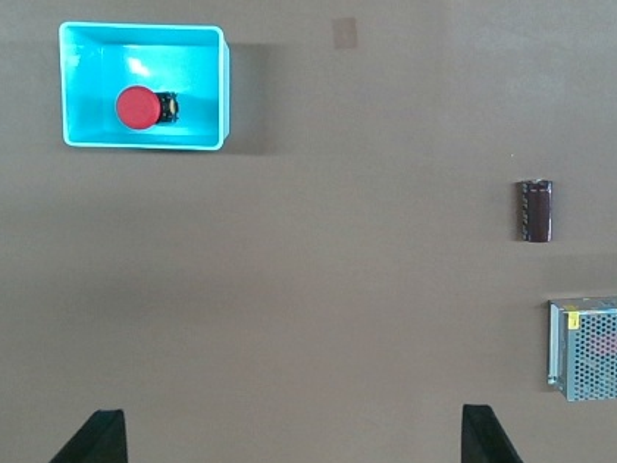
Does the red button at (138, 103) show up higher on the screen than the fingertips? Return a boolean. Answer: true
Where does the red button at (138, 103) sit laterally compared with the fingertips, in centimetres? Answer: left 16.1
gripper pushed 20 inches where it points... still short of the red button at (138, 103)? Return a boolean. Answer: false
